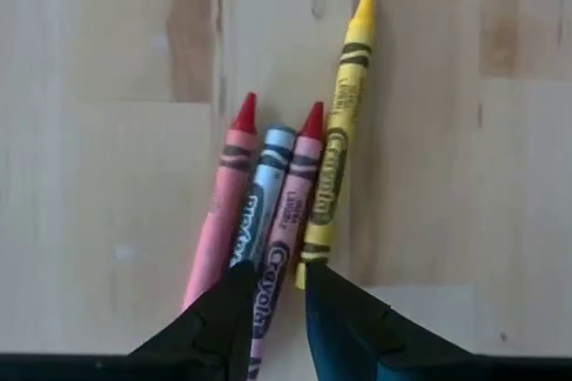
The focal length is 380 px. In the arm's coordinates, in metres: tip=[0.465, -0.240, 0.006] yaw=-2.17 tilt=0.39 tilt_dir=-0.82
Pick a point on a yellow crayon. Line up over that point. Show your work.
Yellow crayon: pixel (359, 34)
Where the gripper would land: (280, 279)
Gap right in the picture ≈ 0.024 m
Gap up in the picture ≈ 0.073 m
Picture right, in the arm's axes = (cos(yaw), sin(yaw)) = (cos(-2.17), sin(-2.17)) = (-0.564, -0.826)
Picture up, in the arm's axes = (-sin(yaw), cos(yaw)) = (0.826, -0.564)
Move = gap right × picture right + gap up × picture up = 0.024 × (-0.564, -0.826) + 0.073 × (0.826, -0.564) = (0.047, -0.061) m
New position = tip + move = (0.465, -0.240) + (0.047, -0.061) = (0.512, -0.301) m
Distance to move = √(0.047² + (-0.061)²) = 0.077 m
Lined up already (within 0.02 m)? 0.077 ≥ 0.02, so no
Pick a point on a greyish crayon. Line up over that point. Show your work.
Greyish crayon: pixel (261, 200)
Where the gripper would land: (280, 279)
Gap right in the picture ≈ -0.006 m
Gap up in the picture ≈ 0.024 m
Picture right, in the arm's axes = (cos(yaw), sin(yaw)) = (cos(-2.17), sin(-2.17)) = (-0.564, -0.826)
Picture up, in the arm's axes = (-sin(yaw), cos(yaw)) = (0.826, -0.564)
Move = gap right × picture right + gap up × picture up = -0.006 × (-0.564, -0.826) + 0.024 × (0.826, -0.564) = (0.023, -0.009) m
New position = tip + move = (0.465, -0.240) + (0.023, -0.009) = (0.488, -0.249) m
Distance to move = √(0.023² + (-0.009)²) = 0.025 m
Lined up already (within 0.02 m)? 0.025 ≥ 0.02, so no
